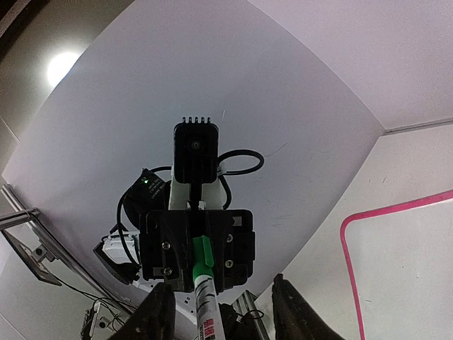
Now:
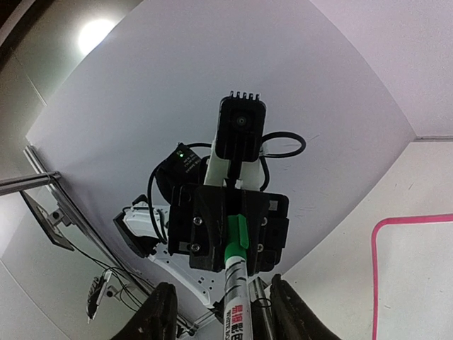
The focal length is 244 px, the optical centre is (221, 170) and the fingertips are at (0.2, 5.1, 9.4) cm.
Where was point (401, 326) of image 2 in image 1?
[385, 317]
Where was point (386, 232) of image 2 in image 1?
[354, 228]
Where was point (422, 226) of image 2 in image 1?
[388, 216]
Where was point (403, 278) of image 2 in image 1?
[377, 270]
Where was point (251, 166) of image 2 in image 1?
[211, 186]
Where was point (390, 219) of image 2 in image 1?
[355, 215]
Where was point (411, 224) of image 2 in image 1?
[377, 217]
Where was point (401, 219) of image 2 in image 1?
[366, 213]
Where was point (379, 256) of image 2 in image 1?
[350, 252]
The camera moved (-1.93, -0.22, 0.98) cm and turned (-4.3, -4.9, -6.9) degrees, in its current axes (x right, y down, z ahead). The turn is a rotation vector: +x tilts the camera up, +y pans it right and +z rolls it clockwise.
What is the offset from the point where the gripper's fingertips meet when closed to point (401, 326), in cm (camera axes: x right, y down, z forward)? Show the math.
Match in image 1: (385, 317)
Lens distortion: too large to triangulate
Depth by eye ~ 16.7 cm
Right of the camera ~ 18.6 cm
Down from the camera ~ 16.0 cm
From the fingertips = (right, down, depth) - fingertips = (18.6, 16.0, 16.7) - (0.2, 5.1, 9.4) = (18.4, 10.9, 7.3) cm
Between the fingers? no
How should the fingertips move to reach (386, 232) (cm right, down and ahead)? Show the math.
Match in image 1: (354, 228)
Lens distortion: too large to triangulate
Depth by eye ~ 19.9 cm
Right of the camera ~ 16.4 cm
Down from the camera ~ 6.2 cm
From the fingertips = (right, down, depth) - fingertips = (16.4, 6.2, 19.9) - (0.2, 5.1, 9.4) = (16.2, 1.1, 10.5) cm
Between the fingers? no
